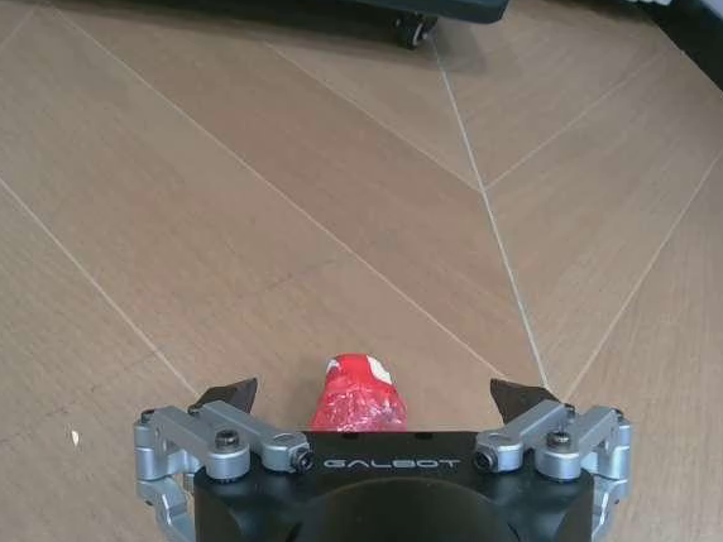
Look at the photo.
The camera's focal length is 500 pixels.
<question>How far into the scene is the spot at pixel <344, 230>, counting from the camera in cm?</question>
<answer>About 35.1 cm.</answer>
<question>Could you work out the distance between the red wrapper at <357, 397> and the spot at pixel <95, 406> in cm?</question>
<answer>About 12.9 cm.</answer>
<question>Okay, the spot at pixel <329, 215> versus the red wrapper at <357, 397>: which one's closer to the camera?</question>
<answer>The red wrapper at <357, 397>.</answer>
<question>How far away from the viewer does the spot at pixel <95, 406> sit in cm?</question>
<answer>About 23.6 cm.</answer>
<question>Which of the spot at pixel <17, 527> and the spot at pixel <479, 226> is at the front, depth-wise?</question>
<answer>The spot at pixel <17, 527>.</answer>
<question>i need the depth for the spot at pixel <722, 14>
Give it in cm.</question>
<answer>About 72.0 cm.</answer>
